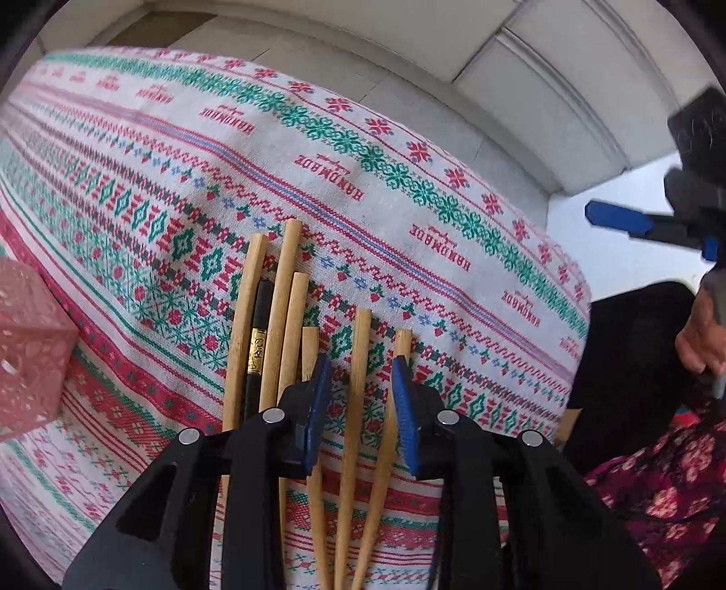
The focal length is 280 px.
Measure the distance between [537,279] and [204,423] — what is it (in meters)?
0.316

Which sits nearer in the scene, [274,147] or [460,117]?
[274,147]

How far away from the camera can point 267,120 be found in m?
0.186

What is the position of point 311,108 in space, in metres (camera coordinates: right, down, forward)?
(-0.044, -0.162, 0.198)

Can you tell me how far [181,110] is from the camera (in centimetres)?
16.4

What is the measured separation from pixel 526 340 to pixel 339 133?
250 mm

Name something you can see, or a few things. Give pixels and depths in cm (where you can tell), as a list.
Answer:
- patterned tablecloth (409, 191): 21.2 cm
- gold band (255, 345)

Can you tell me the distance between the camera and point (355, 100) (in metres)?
0.578

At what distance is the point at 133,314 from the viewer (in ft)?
0.466

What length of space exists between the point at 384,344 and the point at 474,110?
2.311 ft

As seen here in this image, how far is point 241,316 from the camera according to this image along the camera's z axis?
0.157m

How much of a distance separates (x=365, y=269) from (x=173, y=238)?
0.138 metres

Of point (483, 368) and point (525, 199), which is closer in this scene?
point (483, 368)

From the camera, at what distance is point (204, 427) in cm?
15.1

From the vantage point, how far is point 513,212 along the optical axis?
246 millimetres

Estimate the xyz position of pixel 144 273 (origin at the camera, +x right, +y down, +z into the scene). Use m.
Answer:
(-0.149, -0.016, 0.148)

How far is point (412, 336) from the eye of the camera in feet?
0.642

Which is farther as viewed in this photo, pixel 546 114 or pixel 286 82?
pixel 546 114
